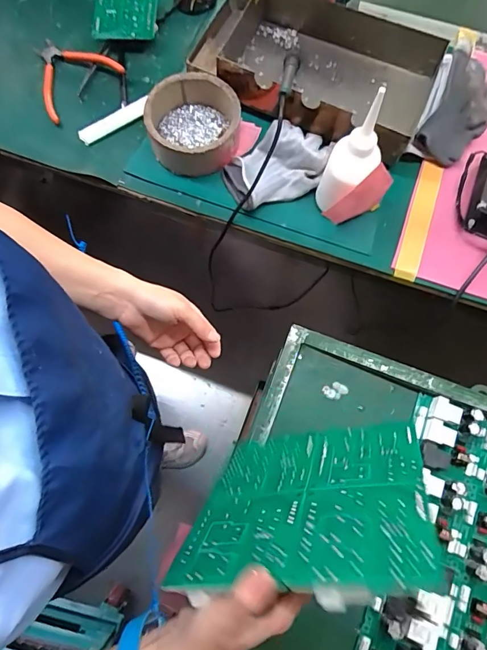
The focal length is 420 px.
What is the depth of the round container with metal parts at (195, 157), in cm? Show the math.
Edge pixels: (192, 71), (192, 177)
Real size: about 14.1 cm
Size in pixels = 177 - 71 = 106 px
Distance = focal length * real size / size in pixels = 420 * 14.1 / 106 = 55.9 cm
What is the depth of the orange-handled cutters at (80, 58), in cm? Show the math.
Edge pixels: (42, 73), (125, 73)
Real size: about 12.0 cm
Size in pixels = 125 - 42 = 83 px
Distance = focal length * real size / size in pixels = 420 * 12.0 / 83 = 60.7 cm
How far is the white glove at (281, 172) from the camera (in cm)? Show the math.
Edge pixels: (243, 209), (320, 136)
Real size: about 14.0 cm
Size in pixels = sqrt((320 - 243)^2 + (209 - 136)^2) = 106 px
Distance = focal length * real size / size in pixels = 420 * 14.0 / 106 = 55.5 cm
